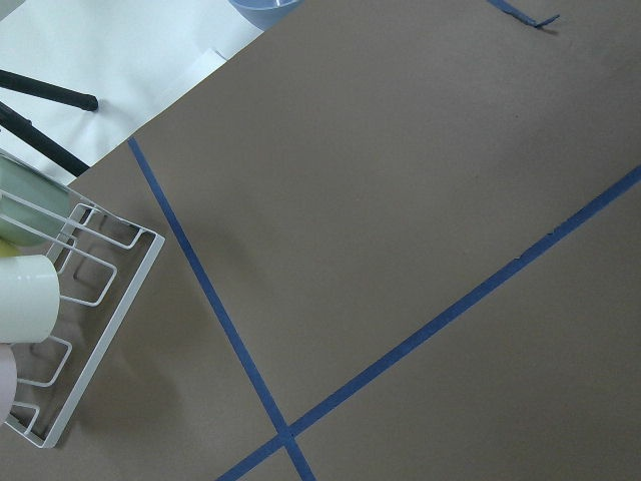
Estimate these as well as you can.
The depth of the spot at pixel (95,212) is 52.7 cm.
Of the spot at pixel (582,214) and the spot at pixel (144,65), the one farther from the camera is the spot at pixel (144,65).
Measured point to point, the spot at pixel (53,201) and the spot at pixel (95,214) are 10.0 cm apart.
